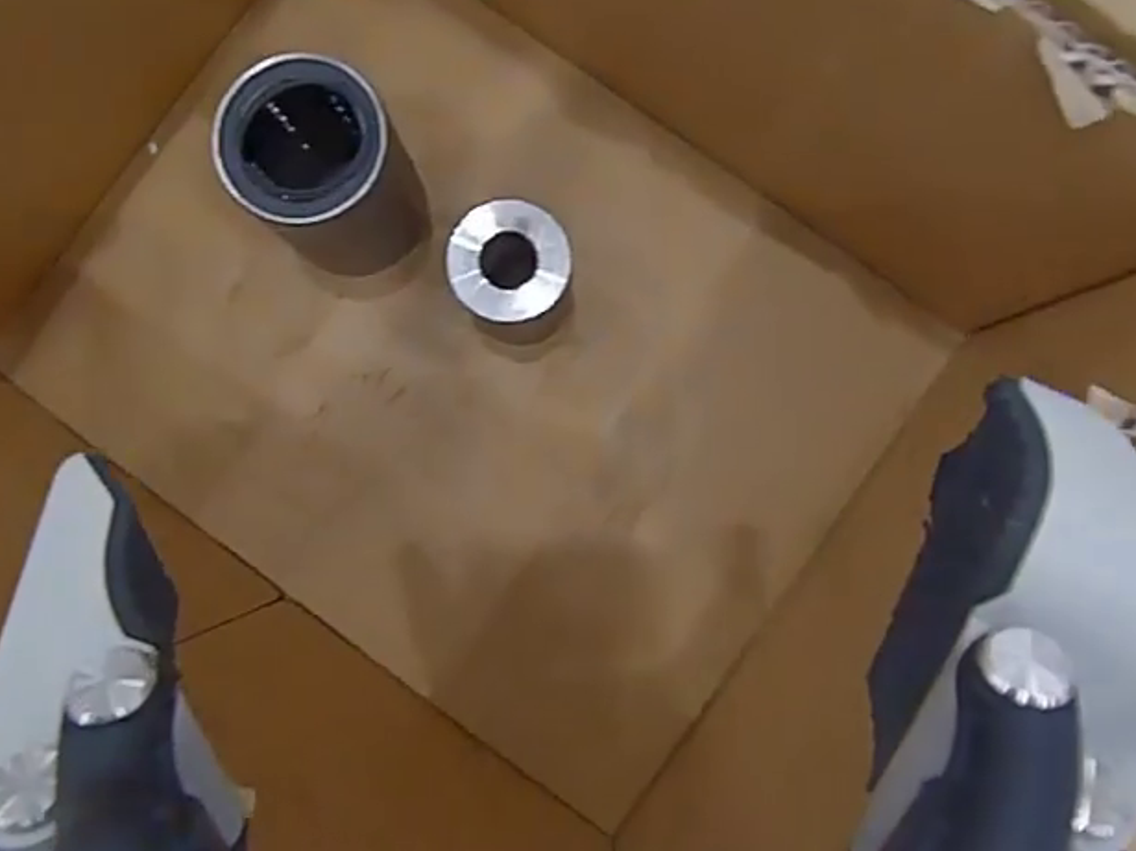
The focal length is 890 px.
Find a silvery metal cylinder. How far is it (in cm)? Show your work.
Pixel: (305, 146)
Edge pixels: (242, 206), (390, 130)
Apparent size = √((390 − 242)² + (206 − 130)²) = 166 px
Actual size ≈ 4.7 cm
Depth = focal length × actual size / apparent size = 890 × 4.7 / 166 = 25.2 cm
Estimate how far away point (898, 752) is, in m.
0.084
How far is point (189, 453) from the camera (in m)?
0.313
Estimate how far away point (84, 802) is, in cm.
7.6
